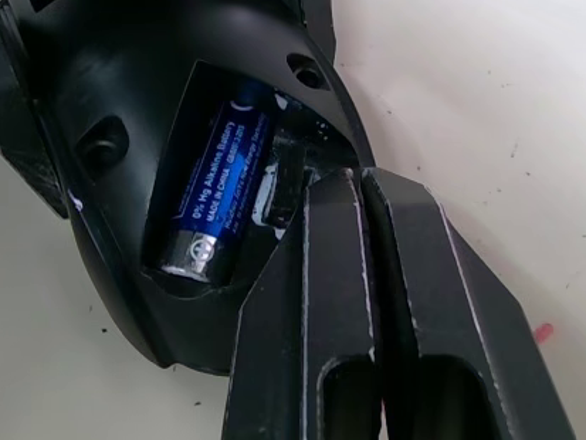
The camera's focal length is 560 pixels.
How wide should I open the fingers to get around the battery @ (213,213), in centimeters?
1.3

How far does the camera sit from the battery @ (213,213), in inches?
4.1

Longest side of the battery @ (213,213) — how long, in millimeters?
35

